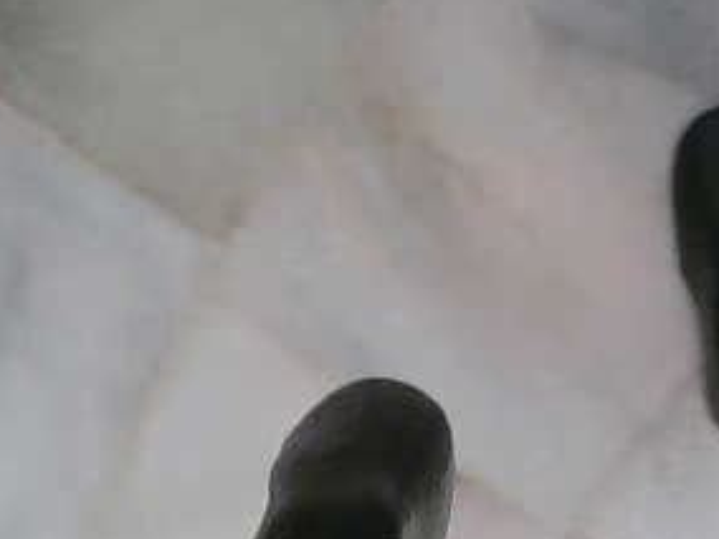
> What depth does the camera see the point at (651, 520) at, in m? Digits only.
0.567
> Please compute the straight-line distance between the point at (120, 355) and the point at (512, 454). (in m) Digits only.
0.239
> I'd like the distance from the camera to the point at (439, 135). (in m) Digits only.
0.587
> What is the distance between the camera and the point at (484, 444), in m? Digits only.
0.587
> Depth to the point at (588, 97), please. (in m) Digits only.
0.569
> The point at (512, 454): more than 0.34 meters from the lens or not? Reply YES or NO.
YES
